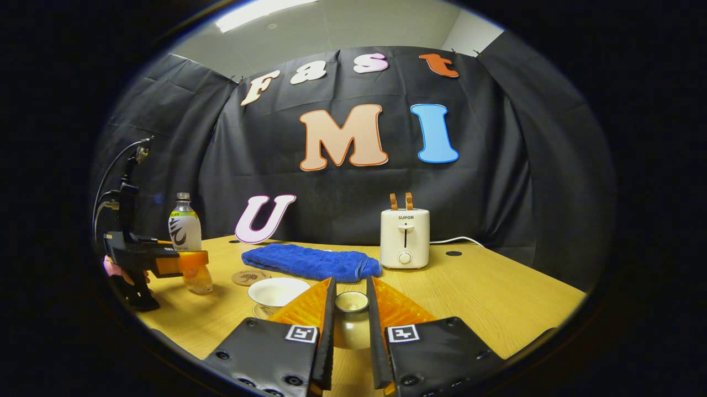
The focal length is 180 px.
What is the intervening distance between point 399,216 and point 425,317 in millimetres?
353

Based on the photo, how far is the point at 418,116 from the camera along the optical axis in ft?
2.055

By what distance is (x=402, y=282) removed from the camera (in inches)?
13.56

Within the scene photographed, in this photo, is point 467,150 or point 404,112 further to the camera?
point 404,112

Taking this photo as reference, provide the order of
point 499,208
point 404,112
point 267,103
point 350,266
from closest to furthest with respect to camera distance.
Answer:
1. point 350,266
2. point 499,208
3. point 404,112
4. point 267,103

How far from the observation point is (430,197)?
0.635 m

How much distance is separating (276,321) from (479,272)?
0.443 metres

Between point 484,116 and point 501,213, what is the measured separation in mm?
486

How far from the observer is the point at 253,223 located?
82.7 centimetres

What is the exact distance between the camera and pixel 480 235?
58.4 centimetres

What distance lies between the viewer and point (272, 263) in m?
0.404

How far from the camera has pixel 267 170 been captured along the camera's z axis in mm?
842

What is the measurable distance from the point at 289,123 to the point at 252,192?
0.475 meters

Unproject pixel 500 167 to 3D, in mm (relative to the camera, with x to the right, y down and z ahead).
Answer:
(599, -162, 530)

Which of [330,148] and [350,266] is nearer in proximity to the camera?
[350,266]

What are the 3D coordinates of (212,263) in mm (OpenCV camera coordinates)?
(-429, 211, 382)

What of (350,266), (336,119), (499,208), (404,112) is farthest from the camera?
(336,119)

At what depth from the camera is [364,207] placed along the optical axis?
0.732m

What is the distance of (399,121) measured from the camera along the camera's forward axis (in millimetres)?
650

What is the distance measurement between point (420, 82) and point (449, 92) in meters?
0.149

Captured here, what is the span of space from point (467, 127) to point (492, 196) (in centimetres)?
34.3

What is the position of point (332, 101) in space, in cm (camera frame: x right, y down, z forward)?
(-10.1, -55.5, 71.7)

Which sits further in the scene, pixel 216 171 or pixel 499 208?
pixel 216 171
